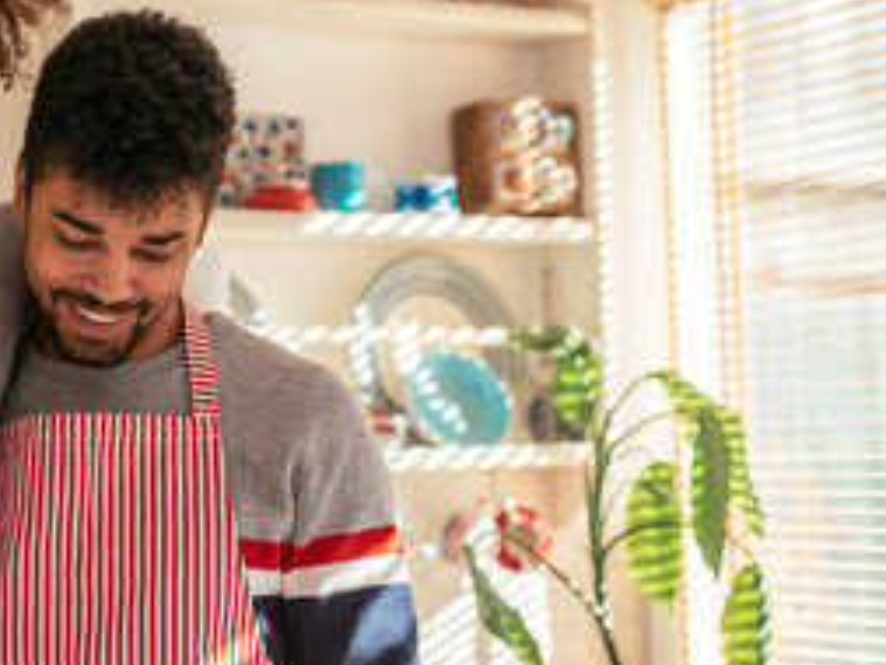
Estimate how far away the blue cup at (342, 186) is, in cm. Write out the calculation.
Opposite edges: (311, 186), (365, 186)
True size ≈ 10.2 cm
Size in pixels = 365 - 311 = 54 px
Focal length ≈ 1700 px
Depth = focal length * true size / size in pixels = 1700 * 10.2 / 54 = 321.1 cm
